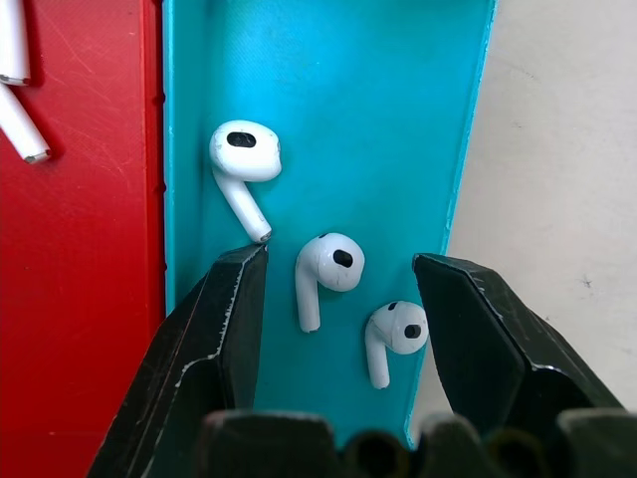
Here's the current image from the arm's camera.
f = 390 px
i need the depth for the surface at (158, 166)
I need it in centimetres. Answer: 8.9
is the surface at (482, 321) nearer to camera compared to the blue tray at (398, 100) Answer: yep
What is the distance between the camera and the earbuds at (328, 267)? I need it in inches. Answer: 3.9
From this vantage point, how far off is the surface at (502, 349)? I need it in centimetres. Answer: 6.4
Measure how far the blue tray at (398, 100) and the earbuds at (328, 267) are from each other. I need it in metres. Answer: 0.046
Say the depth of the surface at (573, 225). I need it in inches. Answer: 4.7
